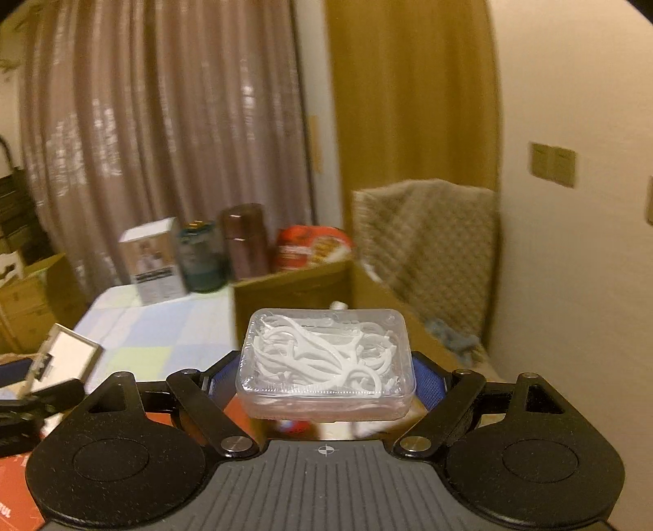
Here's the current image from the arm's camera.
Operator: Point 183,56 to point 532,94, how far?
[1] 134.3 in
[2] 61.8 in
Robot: [2] 61.8 in
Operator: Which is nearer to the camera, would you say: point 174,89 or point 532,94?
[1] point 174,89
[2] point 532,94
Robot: [2] point 532,94
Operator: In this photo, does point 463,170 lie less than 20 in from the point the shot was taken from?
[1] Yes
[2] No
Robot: [2] No
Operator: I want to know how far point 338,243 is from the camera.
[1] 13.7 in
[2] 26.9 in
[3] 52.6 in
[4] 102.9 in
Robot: [2] 26.9 in
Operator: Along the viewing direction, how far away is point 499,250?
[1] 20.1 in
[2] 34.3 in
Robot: [2] 34.3 in
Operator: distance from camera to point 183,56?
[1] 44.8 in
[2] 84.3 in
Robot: [1] 44.8 in
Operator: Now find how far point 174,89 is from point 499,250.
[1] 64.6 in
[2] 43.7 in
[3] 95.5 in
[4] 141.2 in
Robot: [1] 64.6 in
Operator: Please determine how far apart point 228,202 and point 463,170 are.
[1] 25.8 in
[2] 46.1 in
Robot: [2] 46.1 in
